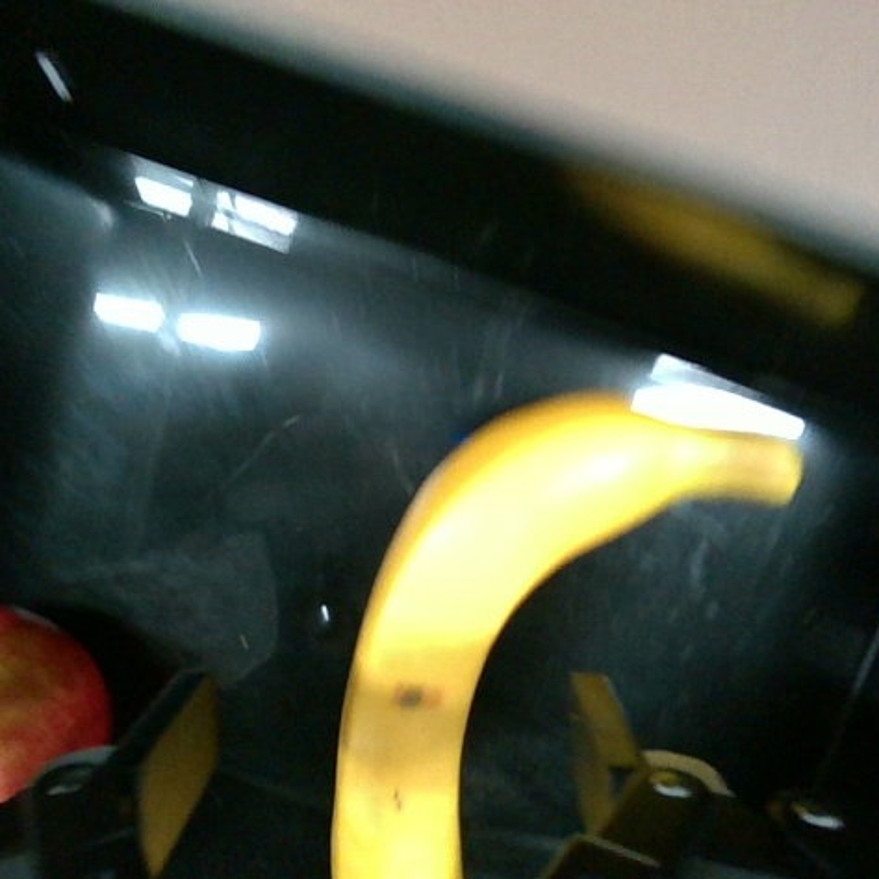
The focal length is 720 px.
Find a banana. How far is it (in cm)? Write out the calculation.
Position in the image: (568, 471)
Opposite edges: (333, 813), (664, 423)
Apparent size = √((664 - 333)² + (813 - 423)²) = 512 px
Real size ≈ 11.7 cm
Depth = focal length × real size / apparent size = 720 × 11.7 / 512 = 16.5 cm
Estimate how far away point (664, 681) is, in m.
0.21
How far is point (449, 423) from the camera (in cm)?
20.7
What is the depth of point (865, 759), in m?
0.20
